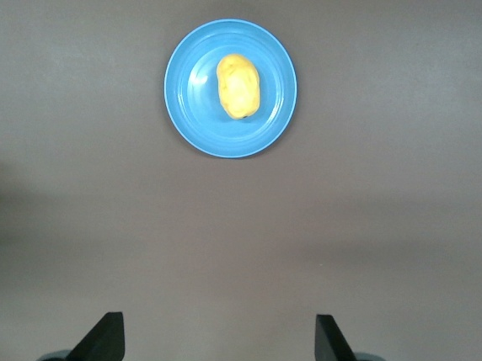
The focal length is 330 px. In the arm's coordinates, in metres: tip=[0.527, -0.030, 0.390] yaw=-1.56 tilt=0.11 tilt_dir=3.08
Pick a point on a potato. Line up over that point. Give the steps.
Potato: pixel (238, 85)
Where the gripper would land: (236, 186)
Gap right in the image ≈ 0.006 m
Gap up in the image ≈ 0.155 m
Image right, in the arm's axes = (cos(yaw), sin(yaw)) = (cos(-1.56), sin(-1.56)) = (0.011, -1.000)
Image up, in the arm's axes = (-sin(yaw), cos(yaw)) = (1.000, 0.011)
Move = gap right × image right + gap up × image up = 0.006 × (0.011, -1.000) + 0.155 × (1.000, 0.011) = (0.155, -0.004) m
New position = tip + move = (0.527, -0.030) + (0.155, -0.004) = (0.682, -0.034) m
Distance to move = √(0.155² + (-0.004)²) = 0.155 m
Lined up before moving (within 0.02 m)? 0.155 ≥ 0.02, so no
